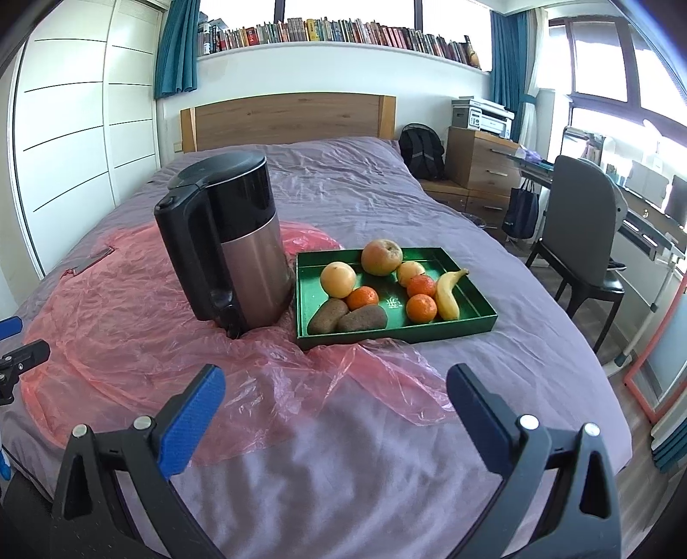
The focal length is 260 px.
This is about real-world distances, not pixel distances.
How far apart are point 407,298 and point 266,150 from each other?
1.36 m

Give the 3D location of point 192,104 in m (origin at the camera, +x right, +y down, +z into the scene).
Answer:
(-1.055, -1.360, 1.393)

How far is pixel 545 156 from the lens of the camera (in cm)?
132.7

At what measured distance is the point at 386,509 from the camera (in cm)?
16.6

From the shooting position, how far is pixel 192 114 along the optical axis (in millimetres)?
1396

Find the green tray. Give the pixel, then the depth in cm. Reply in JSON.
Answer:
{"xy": [471, 325], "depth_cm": 34.5}

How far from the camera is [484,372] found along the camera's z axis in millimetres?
278

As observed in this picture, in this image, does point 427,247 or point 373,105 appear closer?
point 427,247

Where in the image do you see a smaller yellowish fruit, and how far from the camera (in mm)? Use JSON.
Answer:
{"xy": [410, 271], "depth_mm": 428}

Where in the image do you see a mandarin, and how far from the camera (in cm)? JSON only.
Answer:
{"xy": [364, 299], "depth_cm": 36.7}

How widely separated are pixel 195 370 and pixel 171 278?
0.824ft

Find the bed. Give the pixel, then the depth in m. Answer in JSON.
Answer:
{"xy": [344, 494], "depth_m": 0.181}

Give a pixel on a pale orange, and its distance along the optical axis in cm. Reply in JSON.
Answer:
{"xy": [337, 279], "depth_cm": 36.9}

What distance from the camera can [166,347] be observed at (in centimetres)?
31.4

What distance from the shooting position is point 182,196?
20.4 centimetres

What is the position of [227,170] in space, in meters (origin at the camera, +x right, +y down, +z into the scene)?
(-0.115, -0.126, 0.246)

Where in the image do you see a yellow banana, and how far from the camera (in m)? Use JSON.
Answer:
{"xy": [447, 291], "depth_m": 0.391}

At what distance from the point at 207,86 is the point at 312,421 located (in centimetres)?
213.4

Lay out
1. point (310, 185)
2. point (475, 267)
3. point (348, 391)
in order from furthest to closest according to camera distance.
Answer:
point (310, 185) > point (475, 267) > point (348, 391)

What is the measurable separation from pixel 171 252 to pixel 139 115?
1.95 meters

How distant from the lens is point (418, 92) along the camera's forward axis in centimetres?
146.3

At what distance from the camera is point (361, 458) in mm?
208

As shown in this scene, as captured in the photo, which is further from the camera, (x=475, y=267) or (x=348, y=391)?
(x=475, y=267)
